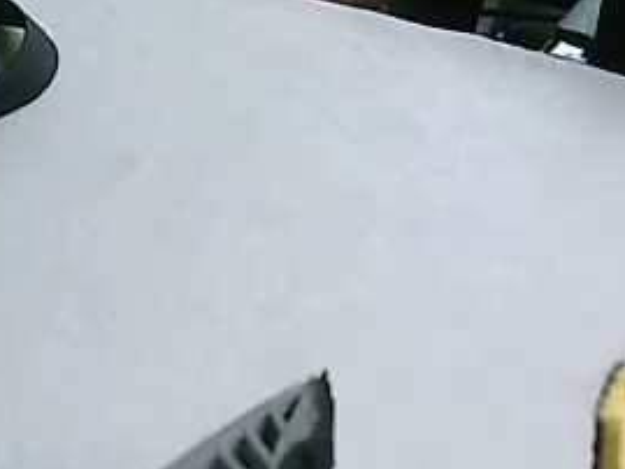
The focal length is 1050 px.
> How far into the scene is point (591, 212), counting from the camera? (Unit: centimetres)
37.2 cm
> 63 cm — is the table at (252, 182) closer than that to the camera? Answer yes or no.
yes
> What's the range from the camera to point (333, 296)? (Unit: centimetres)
32.9 cm
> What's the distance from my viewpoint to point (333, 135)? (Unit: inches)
15.9 in
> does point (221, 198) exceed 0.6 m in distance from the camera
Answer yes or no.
no
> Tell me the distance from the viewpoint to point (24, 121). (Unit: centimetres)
39.8 cm
